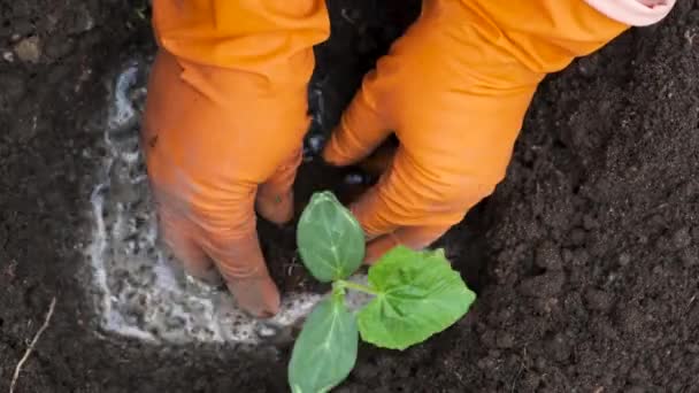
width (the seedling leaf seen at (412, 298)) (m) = 0.06
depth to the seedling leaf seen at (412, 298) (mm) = 903
